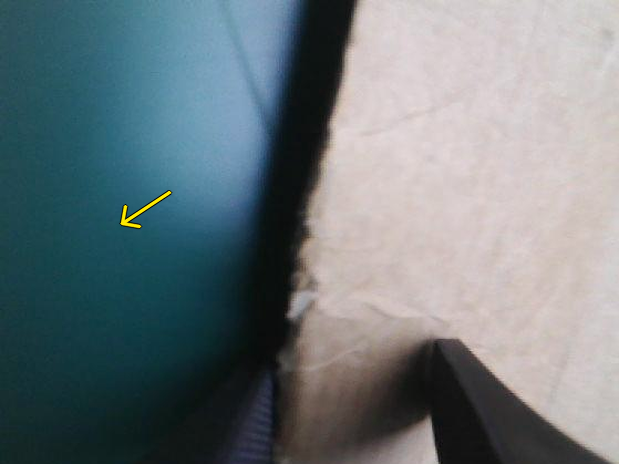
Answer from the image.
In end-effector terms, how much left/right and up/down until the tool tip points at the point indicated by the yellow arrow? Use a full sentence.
Centering the claw on the point indicated by the yellow arrow means moving it 3.9 cm to the left and 4.3 cm up.
